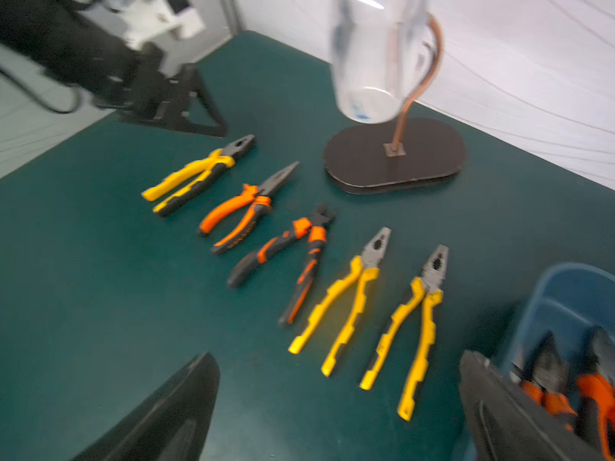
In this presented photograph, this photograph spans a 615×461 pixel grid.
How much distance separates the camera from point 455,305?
0.293m

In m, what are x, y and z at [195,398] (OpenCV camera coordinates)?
(-0.037, 0.052, 0.092)

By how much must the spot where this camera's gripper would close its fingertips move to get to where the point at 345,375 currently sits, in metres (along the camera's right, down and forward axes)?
(0.032, 0.093, 0.176)

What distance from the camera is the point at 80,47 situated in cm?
24.0

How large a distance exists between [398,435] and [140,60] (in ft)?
1.357

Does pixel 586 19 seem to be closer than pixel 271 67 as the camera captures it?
Yes

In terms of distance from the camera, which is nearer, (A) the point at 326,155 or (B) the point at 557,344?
(B) the point at 557,344

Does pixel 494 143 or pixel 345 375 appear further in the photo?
pixel 494 143

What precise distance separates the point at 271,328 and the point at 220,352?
0.059 m

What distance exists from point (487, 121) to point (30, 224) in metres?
0.731

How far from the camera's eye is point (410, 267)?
0.322 m

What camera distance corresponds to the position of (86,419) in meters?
0.283

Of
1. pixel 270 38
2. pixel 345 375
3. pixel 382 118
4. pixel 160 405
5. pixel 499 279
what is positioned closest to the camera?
pixel 160 405

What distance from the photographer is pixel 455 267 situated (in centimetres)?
31.5

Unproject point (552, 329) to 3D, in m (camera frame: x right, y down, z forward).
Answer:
(0.266, 0.101, 0.257)

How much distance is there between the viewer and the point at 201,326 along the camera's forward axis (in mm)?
315

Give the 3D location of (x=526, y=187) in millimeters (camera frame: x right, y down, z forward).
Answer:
(336, -62, 363)

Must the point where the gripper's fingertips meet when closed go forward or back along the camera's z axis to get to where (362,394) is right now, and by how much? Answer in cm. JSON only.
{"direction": "forward", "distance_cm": 16.6}

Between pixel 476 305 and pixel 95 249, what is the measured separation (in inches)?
19.77

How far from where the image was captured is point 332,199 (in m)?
0.387

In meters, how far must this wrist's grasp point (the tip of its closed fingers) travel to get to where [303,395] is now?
0.203

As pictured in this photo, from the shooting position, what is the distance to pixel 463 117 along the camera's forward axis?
0.436 metres

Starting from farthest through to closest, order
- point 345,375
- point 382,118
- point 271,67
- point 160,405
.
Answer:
1. point 271,67
2. point 345,375
3. point 382,118
4. point 160,405

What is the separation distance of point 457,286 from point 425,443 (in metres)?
0.160

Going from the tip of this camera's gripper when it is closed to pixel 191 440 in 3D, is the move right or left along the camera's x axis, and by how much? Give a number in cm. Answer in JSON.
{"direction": "left", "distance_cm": 4.8}

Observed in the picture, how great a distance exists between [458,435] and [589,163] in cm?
40.7

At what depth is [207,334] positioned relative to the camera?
30.9 cm
